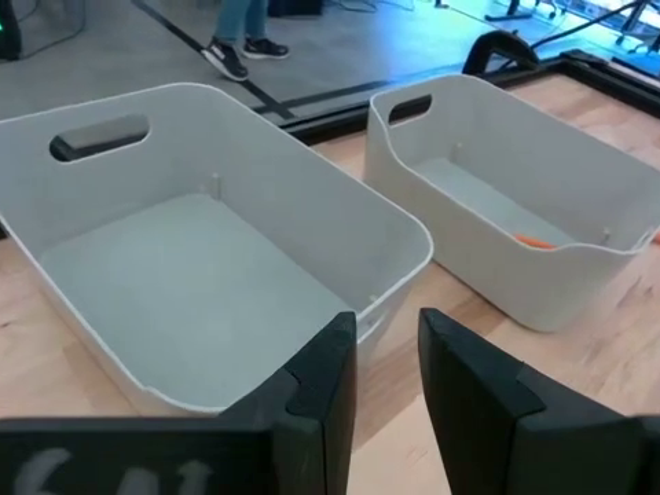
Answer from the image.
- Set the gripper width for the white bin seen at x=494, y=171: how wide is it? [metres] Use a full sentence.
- The white bin seen at x=494, y=171 measures 0.177 m across.
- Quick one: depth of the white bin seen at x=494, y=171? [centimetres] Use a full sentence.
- In this image, the depth of the white bin seen at x=494, y=171 is roughly 38.8 cm.
